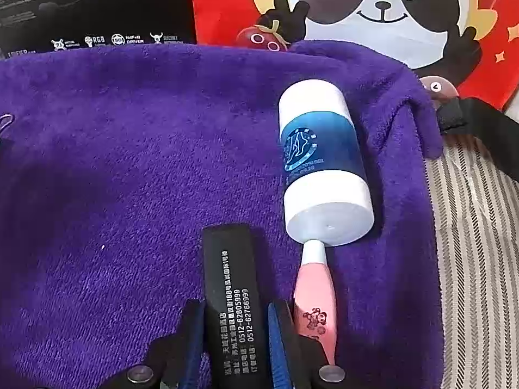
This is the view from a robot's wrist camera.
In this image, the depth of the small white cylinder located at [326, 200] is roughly 11.5 cm.
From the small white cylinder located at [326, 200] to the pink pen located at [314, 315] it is 4.2 cm.
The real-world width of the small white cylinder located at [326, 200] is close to 3.2 cm.
